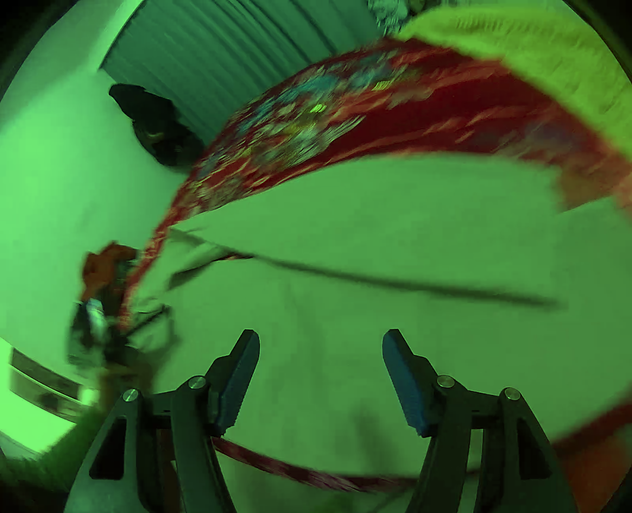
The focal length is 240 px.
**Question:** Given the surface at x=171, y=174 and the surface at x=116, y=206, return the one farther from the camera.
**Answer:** The surface at x=171, y=174

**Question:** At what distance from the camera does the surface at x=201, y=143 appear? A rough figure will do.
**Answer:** 7 feet

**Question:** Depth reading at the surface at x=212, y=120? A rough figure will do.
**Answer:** 7 feet

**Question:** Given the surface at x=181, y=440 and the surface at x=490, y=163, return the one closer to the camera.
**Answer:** The surface at x=181, y=440

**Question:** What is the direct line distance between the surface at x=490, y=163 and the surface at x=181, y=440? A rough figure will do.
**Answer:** 1 foot

